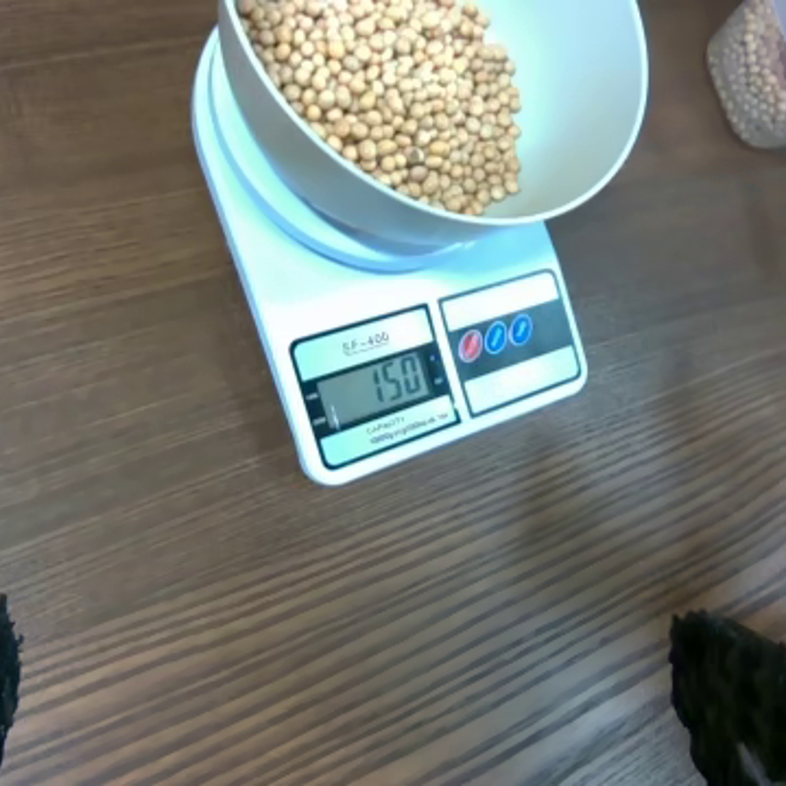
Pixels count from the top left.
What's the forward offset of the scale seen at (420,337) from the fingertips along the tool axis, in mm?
219 millimetres

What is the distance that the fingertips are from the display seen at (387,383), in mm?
212 millimetres

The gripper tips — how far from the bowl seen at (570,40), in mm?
288 millimetres

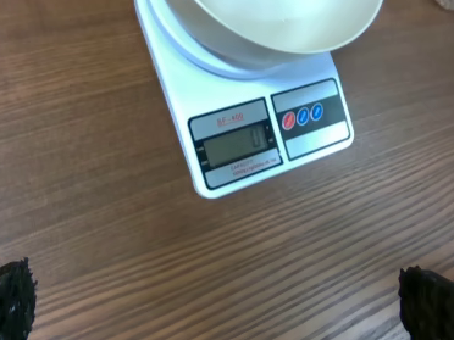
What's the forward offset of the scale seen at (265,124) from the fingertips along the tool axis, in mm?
217 millimetres

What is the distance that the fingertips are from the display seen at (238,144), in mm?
210 millimetres

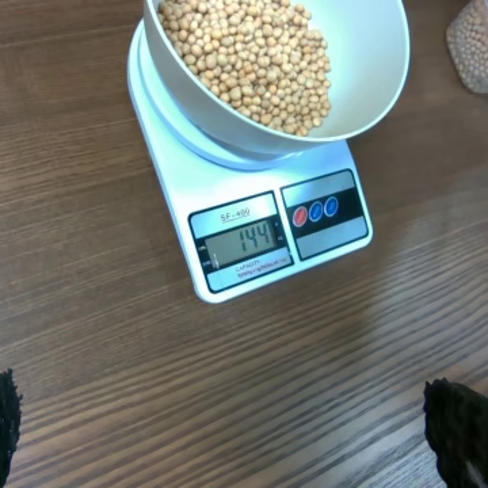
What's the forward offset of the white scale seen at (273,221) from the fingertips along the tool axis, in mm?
215 millimetres

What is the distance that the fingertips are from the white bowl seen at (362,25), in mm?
287 millimetres

